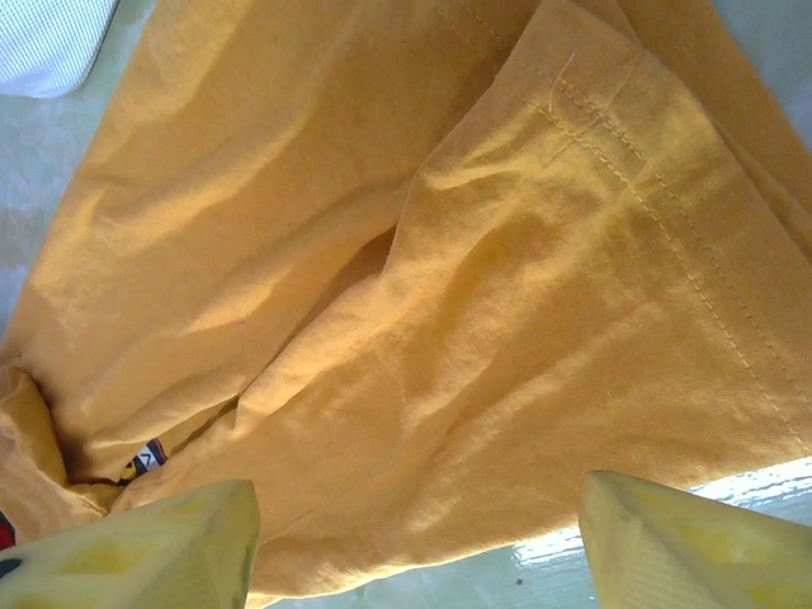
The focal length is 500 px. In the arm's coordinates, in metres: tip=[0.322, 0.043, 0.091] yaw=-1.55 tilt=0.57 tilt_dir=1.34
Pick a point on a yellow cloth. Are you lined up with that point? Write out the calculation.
Yellow cloth: at (415, 263)
Spot straight below the gripper: (542, 359)
Gap right in the image ≈ -0.035 m
Gap up in the image ≈ 0.030 m
Image right, in the arm's axes = (cos(yaw), sin(yaw)) = (cos(-1.55), sin(-1.55)) = (0.021, -1.000)
Image up, in the arm's axes = (-sin(yaw), cos(yaw)) = (1.000, 0.021)
Move = gap right × image right + gap up × image up = -0.035 × (0.021, -1.000) + 0.030 × (1.000, 0.021) = (0.029, 0.036) m
New position = tip + move = (0.322, 0.043) + (0.029, 0.036) = (0.351, 0.079) m
Distance to move = √(0.029² + 0.036²) = 0.046 m
Lined up (within 0.02 m)? 0.046 ≥ 0.02, so no
